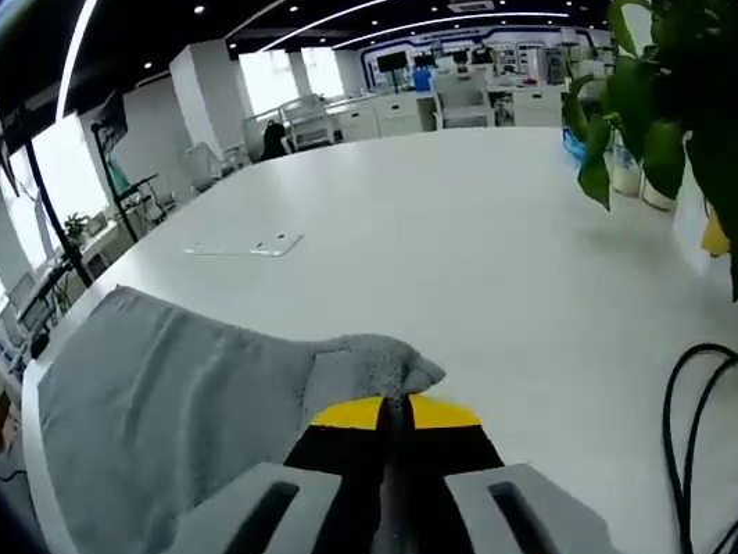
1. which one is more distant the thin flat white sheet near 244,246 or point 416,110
point 416,110
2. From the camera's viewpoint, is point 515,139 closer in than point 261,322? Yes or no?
no
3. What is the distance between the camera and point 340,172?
59.0 cm
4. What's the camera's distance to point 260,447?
15.7 cm
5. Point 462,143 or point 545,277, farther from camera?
point 462,143
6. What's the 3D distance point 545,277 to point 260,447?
25.2 cm
